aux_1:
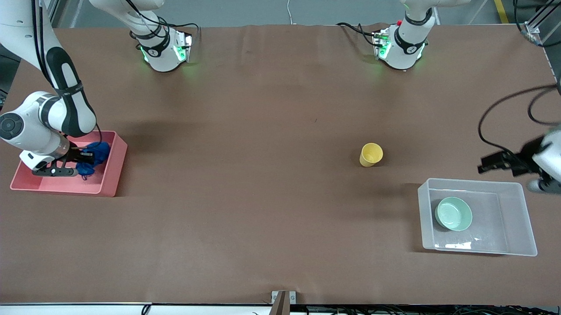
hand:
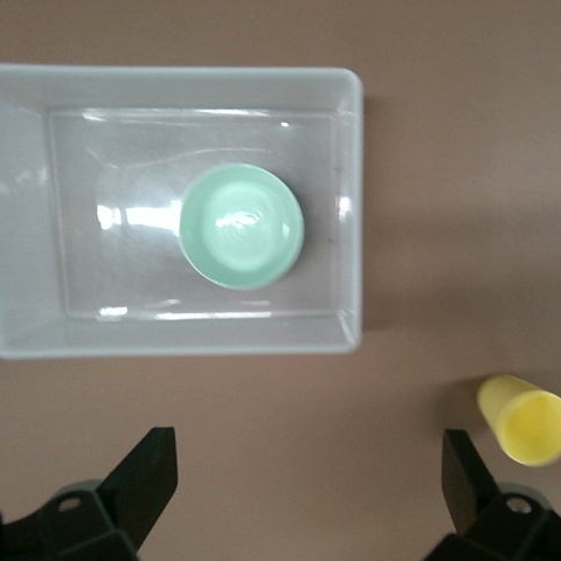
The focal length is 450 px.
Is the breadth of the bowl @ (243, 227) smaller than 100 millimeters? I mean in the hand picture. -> no
